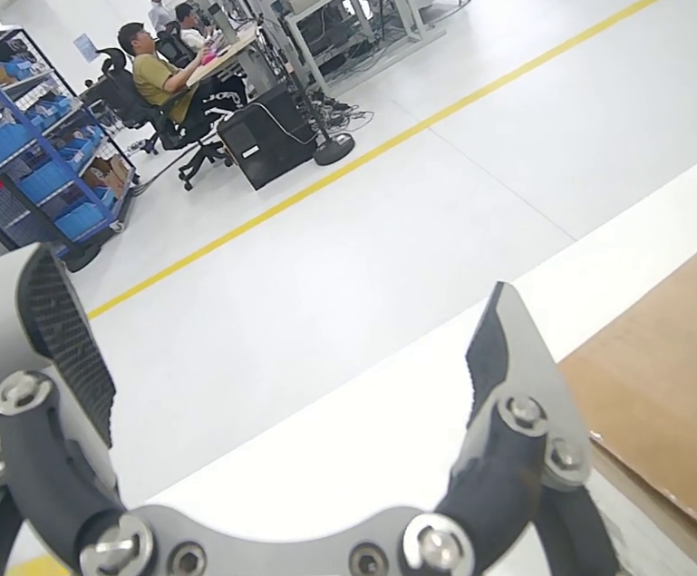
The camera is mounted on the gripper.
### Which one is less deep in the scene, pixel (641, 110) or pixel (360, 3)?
Pixel (641, 110)

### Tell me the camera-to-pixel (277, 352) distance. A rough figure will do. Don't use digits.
One hundred fifty-eight centimetres

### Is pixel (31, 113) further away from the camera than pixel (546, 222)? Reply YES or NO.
YES

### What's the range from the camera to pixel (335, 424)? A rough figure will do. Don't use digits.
Forty-eight centimetres

